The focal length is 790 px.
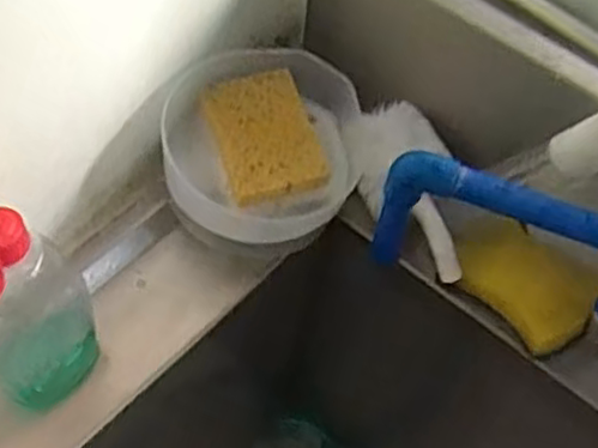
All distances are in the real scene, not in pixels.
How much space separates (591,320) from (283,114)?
259mm

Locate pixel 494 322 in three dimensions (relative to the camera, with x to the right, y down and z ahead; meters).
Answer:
(0.137, 0.069, 0.564)

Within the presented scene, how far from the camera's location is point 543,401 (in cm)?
86.1

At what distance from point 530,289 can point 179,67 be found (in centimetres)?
29.0

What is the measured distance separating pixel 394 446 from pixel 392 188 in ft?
1.51

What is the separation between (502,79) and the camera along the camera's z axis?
54.1cm

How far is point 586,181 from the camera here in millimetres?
519

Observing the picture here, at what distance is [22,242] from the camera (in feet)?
1.31

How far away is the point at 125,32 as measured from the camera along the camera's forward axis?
0.47 metres

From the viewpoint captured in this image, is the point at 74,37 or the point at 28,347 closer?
the point at 74,37

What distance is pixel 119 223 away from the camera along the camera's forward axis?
1.881ft

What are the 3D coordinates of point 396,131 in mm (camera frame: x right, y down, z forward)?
(70, -67, 576)

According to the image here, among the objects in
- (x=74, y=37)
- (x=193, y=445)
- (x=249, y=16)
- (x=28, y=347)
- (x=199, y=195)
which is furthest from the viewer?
(x=193, y=445)

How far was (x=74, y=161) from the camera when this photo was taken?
0.51 m

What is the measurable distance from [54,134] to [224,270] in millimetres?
157

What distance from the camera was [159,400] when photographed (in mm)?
799

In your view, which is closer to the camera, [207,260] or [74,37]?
[74,37]

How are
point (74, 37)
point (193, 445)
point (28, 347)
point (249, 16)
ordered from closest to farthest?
point (74, 37) → point (28, 347) → point (249, 16) → point (193, 445)

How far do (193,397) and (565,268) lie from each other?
42.2 cm

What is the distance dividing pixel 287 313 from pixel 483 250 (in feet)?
1.10

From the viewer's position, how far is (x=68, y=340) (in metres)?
0.49

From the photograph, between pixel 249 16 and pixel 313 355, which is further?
pixel 313 355

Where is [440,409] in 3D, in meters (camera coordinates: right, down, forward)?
(0.156, 0.205, 0.887)
